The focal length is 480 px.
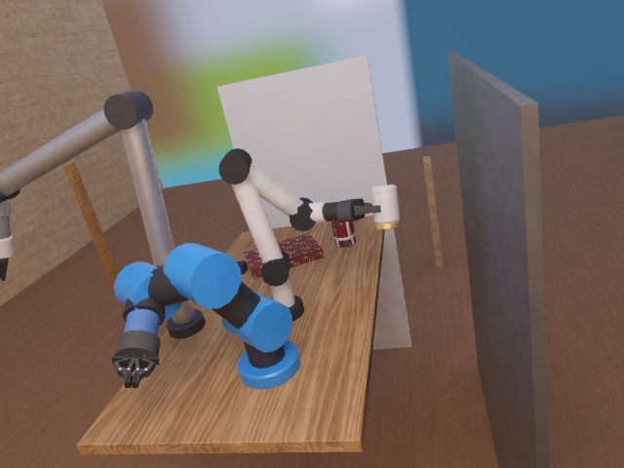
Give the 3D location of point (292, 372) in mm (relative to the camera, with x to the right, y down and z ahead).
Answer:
(-44, 306, 1064)

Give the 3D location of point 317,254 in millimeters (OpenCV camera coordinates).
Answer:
(18, 70, 1616)

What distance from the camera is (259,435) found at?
930 mm

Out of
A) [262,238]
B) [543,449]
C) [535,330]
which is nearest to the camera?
[535,330]

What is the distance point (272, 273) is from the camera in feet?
4.065

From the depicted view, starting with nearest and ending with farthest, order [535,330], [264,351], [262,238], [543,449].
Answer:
[535,330], [543,449], [264,351], [262,238]

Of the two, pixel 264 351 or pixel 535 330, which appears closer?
pixel 535 330

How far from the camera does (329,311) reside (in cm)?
129.8

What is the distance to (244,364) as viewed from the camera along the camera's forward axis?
1095 millimetres

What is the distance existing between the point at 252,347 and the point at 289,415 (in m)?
0.168

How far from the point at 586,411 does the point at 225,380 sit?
140.8 centimetres

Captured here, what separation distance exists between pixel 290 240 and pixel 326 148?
0.488m

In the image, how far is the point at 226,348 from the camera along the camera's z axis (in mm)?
1234

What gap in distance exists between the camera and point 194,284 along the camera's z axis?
0.886m

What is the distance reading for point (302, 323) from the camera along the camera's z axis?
1.271 metres

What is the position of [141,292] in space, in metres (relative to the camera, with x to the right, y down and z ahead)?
(-0.347, 0.118, 0.984)

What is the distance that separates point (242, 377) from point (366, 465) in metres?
0.922

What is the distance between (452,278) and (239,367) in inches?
79.56

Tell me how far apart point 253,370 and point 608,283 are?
7.153 ft

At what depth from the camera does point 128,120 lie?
3.618 feet

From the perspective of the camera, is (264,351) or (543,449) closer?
(543,449)

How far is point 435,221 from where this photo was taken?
2.887 m
